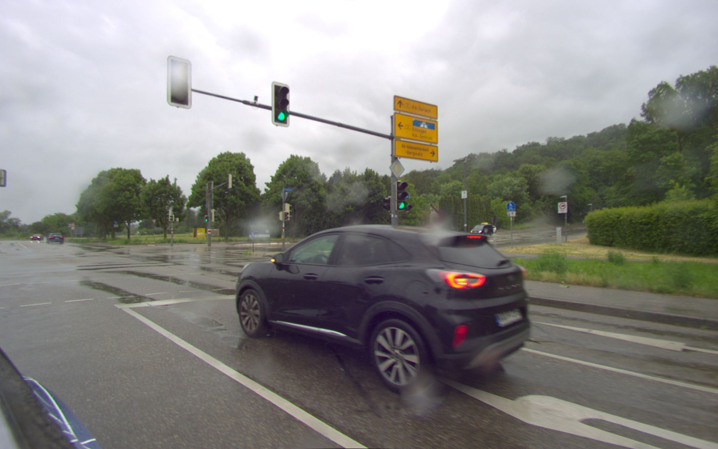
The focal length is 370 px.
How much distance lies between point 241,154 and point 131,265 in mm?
38582

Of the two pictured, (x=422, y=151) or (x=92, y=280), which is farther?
(x=422, y=151)

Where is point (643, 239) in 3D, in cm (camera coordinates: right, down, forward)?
(1730, 94, 2223)

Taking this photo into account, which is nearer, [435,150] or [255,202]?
[435,150]

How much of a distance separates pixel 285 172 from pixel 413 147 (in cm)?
3723

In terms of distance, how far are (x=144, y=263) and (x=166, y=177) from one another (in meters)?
39.3

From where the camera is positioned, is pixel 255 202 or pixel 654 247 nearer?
pixel 654 247

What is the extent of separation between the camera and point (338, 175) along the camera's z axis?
70.7m

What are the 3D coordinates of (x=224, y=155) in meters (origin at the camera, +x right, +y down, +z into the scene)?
(-17.76, -9.09, 51.33)

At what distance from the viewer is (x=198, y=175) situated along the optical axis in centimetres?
4993

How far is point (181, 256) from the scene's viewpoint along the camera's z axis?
23.6 metres

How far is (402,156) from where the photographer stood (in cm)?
1500

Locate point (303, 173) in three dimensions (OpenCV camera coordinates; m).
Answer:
(-6.50, -6.30, 48.91)

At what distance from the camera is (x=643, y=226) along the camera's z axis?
72.9 ft

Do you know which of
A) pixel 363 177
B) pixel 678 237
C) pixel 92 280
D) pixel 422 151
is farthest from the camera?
pixel 363 177

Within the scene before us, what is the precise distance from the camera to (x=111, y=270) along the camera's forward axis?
14804 millimetres

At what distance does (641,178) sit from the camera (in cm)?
7442

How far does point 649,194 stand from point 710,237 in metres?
69.8

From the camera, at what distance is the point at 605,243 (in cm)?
2736

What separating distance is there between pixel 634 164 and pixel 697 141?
51.0 ft

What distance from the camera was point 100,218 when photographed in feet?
212

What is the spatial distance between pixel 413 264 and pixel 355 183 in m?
53.3

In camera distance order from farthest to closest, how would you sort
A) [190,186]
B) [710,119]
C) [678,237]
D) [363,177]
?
1. [710,119]
2. [363,177]
3. [190,186]
4. [678,237]
